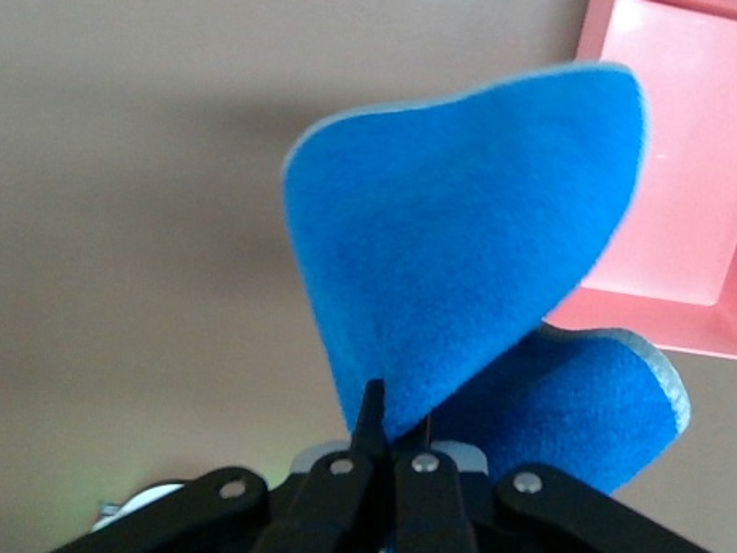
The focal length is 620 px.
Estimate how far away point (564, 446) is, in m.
0.15
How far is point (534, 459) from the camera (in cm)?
15.2
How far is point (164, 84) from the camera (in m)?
0.58
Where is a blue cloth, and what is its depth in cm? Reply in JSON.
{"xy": [446, 218], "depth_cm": 16.1}
